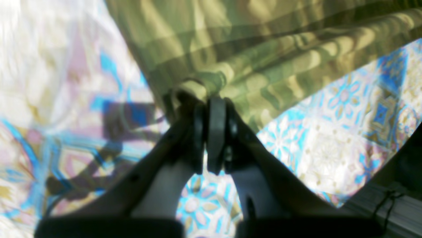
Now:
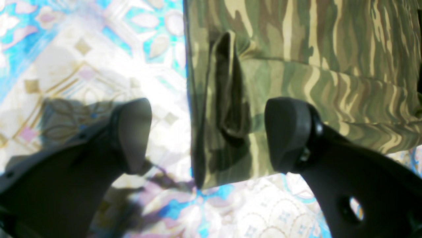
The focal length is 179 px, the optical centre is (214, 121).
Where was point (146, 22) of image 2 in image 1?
out of view
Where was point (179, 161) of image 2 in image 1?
[87, 62]
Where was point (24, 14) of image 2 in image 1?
out of view
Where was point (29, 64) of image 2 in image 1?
out of view
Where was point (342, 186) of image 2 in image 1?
on the gripper
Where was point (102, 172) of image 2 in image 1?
on the gripper
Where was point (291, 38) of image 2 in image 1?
out of view
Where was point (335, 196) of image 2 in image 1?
on the gripper
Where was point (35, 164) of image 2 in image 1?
on the gripper
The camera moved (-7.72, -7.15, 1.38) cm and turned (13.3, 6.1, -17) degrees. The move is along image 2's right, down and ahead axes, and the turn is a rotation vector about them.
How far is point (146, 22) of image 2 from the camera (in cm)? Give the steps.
In image 1: out of view, so can't triangulate
Depth: about 11.5 cm
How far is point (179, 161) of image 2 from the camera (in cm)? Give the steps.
In image 1: (87, 62)
Lens distortion: small
With the camera's turn undone = (87, 62) rotated by (-13.3, -6.1, 17) degrees = (85, 65)
Disparity in y = 65 - 161 = -96 px
Pixels from centre = 65 - 121 = -56 px
Depth = (focal length * move down - pixels from centre * move ahead) / disparity = (179 * (-7.15) - (-56) * 1.38) / (-96) = (-1279.85 - (-77.28)) / (-96) = -1202.57 / (-96) = 12.5 cm
